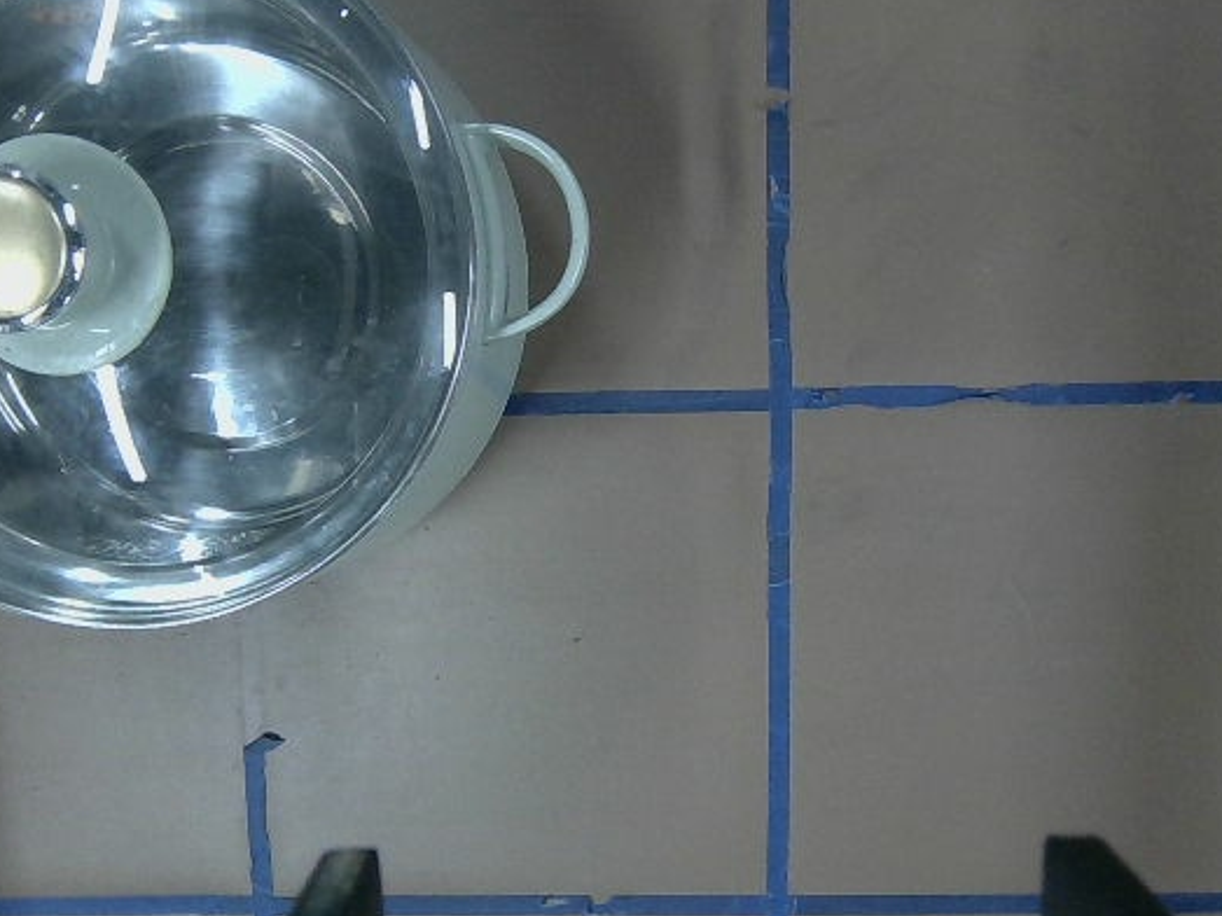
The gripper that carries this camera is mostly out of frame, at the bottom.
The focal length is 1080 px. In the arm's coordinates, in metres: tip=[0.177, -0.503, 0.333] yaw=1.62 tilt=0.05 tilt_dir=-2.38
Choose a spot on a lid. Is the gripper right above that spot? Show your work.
Lid: pixel (190, 66)
Going straight down, the gripper lands at: (679, 563)
Error right in the image ≈ -0.166 m
Error up in the image ≈ 0.190 m
Image right, in the arm's axes = (cos(yaw), sin(yaw)) = (cos(1.62), sin(1.62)) = (-0.049, 0.999)
Image up, in the arm's axes = (-sin(yaw), cos(yaw)) = (-0.999, -0.049)
Move = error right · image right + error up · image up = -0.166 · (-0.049, 0.999) + 0.190 · (-0.999, -0.049) = (-0.182, -0.175) m
New position = tip + move = (0.177, -0.503) + (-0.182, -0.175) = (-0.005, -0.678) m
Length of the move = √((-0.182)² + (-0.175)²) = 0.252 m
Lined up (within 0.02 m)? 0.252 ≥ 0.02, so no
